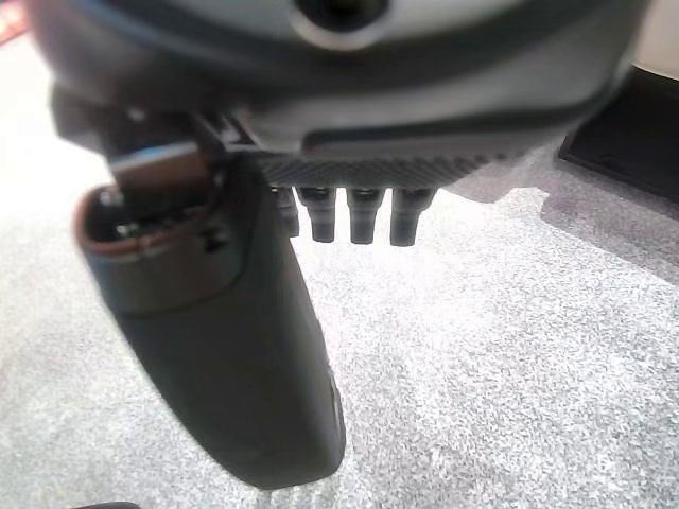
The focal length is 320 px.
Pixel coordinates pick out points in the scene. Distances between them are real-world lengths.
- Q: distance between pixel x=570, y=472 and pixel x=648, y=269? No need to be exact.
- Just about 0.31 meters.
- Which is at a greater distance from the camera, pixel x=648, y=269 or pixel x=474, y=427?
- Pixel x=648, y=269, I'd say.
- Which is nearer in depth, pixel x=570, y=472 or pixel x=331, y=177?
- Pixel x=331, y=177 is nearer.
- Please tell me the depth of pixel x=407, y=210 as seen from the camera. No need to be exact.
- Approximately 0.14 meters.
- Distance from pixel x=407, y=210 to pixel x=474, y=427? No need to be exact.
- It comes to 0.35 meters.
